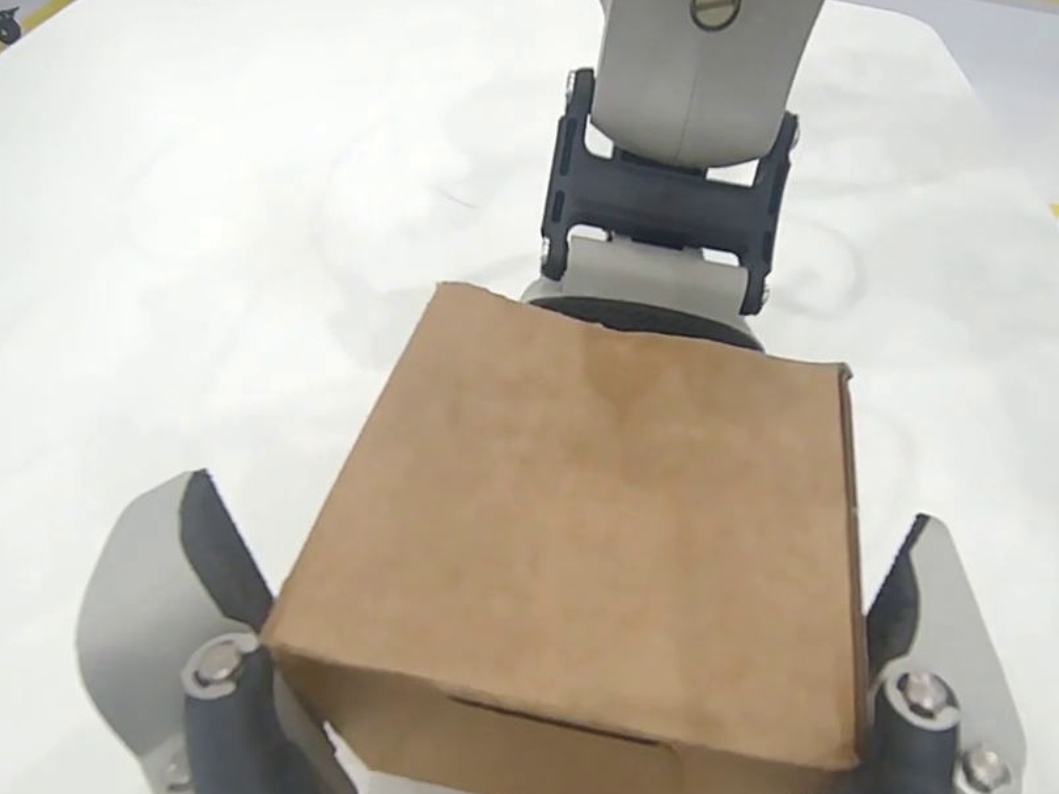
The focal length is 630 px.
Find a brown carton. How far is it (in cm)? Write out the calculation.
Pixel: (575, 577)
Edge pixels: (323, 507), (862, 624)
Span in the image = √((862 - 323)² + (624 - 507)²) = 552 px
Real span ≈ 8.0 cm
Depth = focal length × real span / span in the image = 630 × 8.0 / 552 = 9.1 cm
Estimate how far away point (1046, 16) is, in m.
2.17
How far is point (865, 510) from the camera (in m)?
0.20
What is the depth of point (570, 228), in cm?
13.0
